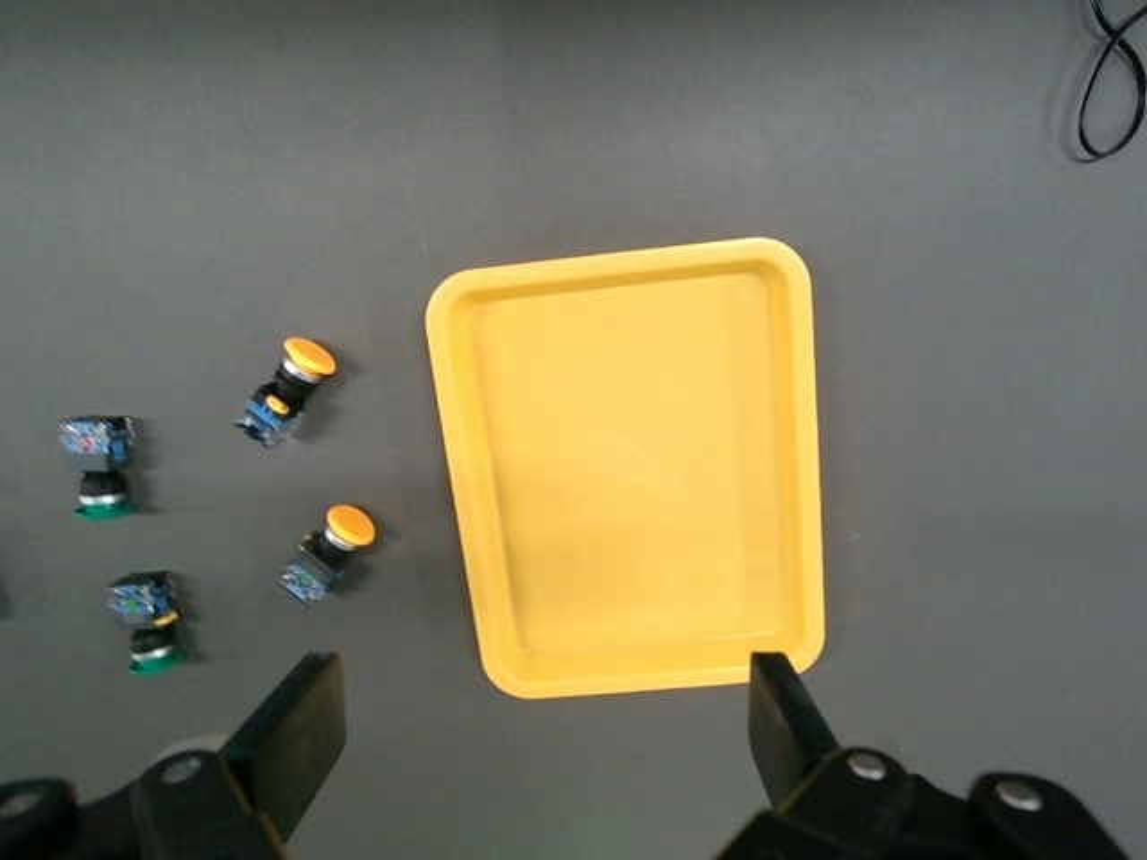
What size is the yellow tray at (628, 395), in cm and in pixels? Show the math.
Actual span ≈ 32.9 cm
Edge pixels: (613, 253), (659, 686)
Span in the image = √((659 - 613)² + (686 - 253)²) = 435 px
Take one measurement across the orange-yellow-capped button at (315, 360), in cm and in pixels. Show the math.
Actual span ≈ 4.1 cm
Edge pixels: (285, 340), (334, 373)
Span in the image = √((334 - 285)² + (373 - 340)²) = 59 px
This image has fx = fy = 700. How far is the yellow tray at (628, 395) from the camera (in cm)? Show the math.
Distance = focal length · actual span / span in the image = 700 · 32.9 / 435 = 52.9 cm
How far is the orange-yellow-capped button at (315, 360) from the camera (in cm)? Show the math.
Distance = focal length · actual span / span in the image = 700 · 4.1 / 59 = 48.6 cm
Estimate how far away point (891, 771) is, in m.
0.10
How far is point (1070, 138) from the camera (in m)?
0.46
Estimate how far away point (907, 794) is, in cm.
9.8
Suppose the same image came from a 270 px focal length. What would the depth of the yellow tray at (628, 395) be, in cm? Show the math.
Distance = focal length · actual span / span in the image = 270 · 32.9 / 435 = 20.4 cm
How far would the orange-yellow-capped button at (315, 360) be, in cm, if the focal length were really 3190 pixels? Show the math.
Distance = focal length · actual span / span in the image = 3190 · 4.1 / 59 = 221.7 cm
